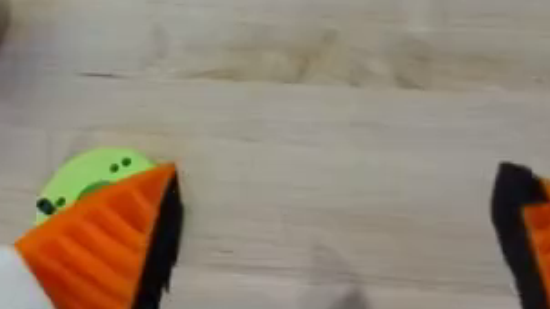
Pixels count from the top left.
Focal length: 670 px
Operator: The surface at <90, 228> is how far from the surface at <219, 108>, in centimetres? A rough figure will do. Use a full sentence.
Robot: The straight-line distance between the surface at <219, 108> and the surface at <90, 228> is 32 centimetres.
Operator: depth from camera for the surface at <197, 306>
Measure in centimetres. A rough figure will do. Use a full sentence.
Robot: From the viewpoint of this photo, the surface at <197, 306> is 42 centimetres away.
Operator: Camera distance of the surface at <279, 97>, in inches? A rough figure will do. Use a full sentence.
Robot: Seen from the camera, the surface at <279, 97> lies at a depth of 18 inches.
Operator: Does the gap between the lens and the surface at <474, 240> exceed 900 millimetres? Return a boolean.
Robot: False
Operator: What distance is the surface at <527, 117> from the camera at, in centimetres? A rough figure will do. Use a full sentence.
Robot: From the viewpoint of this photo, the surface at <527, 117> is 43 centimetres away.
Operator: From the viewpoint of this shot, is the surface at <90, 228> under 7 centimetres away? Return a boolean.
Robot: False
